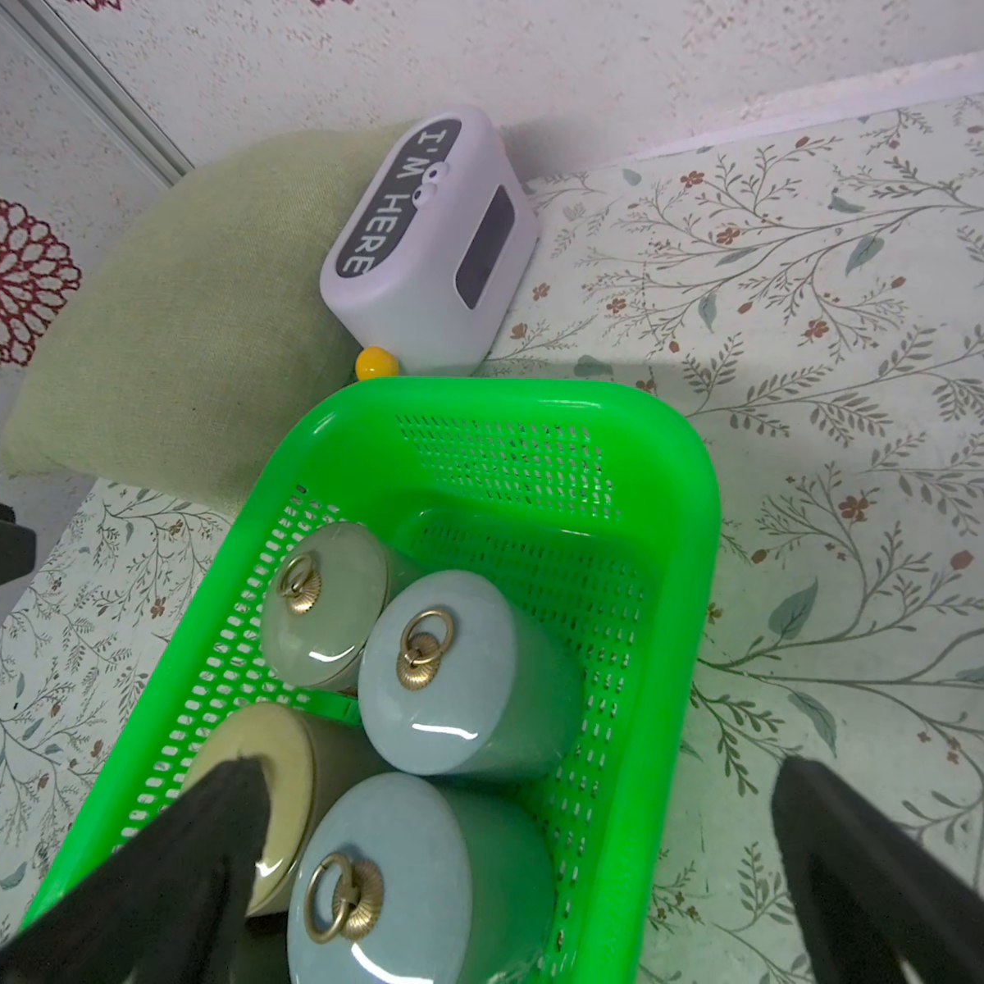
1. Need depth of the tea canister at (468, 691) from the camera.
Options: 106 mm | 946 mm | 456 mm | 219 mm
219 mm
2. How far does the bright green basket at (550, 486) sit from the gripper fingertips?
Options: 2143 mm | 488 mm | 1023 mm | 233 mm
233 mm
3. Right or left: which way to slide the gripper toward the tea canister at (468, 691)?
Options: left | right
left
